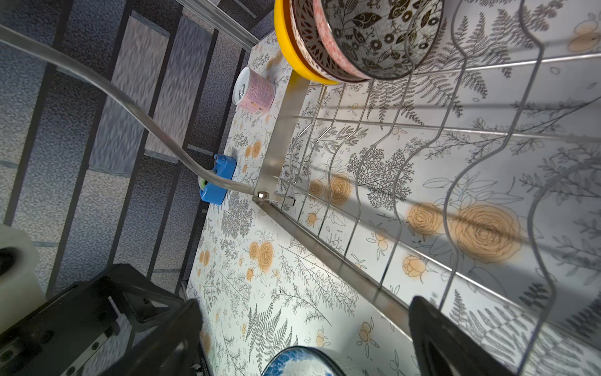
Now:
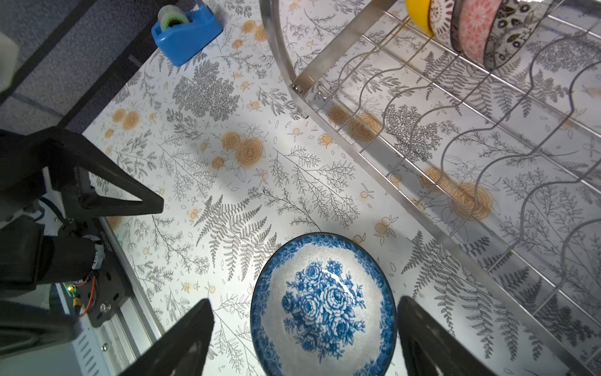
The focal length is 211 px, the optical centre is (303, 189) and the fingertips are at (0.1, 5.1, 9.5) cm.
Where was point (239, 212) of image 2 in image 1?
[269, 318]
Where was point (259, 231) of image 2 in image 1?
[285, 337]
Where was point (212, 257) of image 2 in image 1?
[259, 372]
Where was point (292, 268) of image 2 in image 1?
out of view
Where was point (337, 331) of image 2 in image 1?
out of view
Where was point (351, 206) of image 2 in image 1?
[349, 285]
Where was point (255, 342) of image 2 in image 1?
out of view
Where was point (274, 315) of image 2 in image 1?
out of view
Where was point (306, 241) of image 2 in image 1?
[284, 359]
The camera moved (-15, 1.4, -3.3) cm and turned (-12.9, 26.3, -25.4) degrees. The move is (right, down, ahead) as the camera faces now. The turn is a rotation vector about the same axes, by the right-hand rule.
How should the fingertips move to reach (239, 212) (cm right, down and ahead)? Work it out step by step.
Same point in image 1: (269, 318)
Lens distortion: small
Corrected for the turn = (269, 318) rotated by (12.9, -26.3, 25.4) degrees = (111, 231)
Parallax in x = 111 − 239 = -128 px
Pixels from centre = 111 − 303 = -192 px
Depth = (focal length × move right − pixels from centre × move ahead) / parallax = (211 × (-15) − (-192) × (-3.3)) / (-128) = (-3165 − 633.6) / (-128) = -3798.6 / (-128) = 29.7 cm
Right of the camera ≈ -9.0 cm
Down from the camera ≈ 3.0 cm
Offset = (right, down, depth) − fingertips = (-9.0, 3.0, 29.7) − (0.1, 5.1, 9.5) = (-9.1, -2.1, 20.2) cm
Between the fingers? no
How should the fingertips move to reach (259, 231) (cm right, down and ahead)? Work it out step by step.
Same point in image 1: (285, 337)
Lens distortion: small
Corrected for the turn = (285, 337) rotated by (12.9, -26.3, 25.4) degrees = (125, 254)
Parallax in x = 125 − 259 = -134 px
Pixels from centre = 125 − 303 = -178 px
Depth = (focal length × move right − pixels from centre × move ahead) / parallax = (211 × (-15) − (-178) × (-3.3)) / (-134) = (-3165 − 587.4) / (-134) = -3752.4 / (-134) = 28.0 cm
Right of the camera ≈ -5.8 cm
Down from the camera ≈ 5.2 cm
Offset = (right, down, depth) − fingertips = (-5.8, 5.2, 28.0) − (0.1, 5.1, 9.5) = (-5.9, 0.1, 18.5) cm
Between the fingers? no
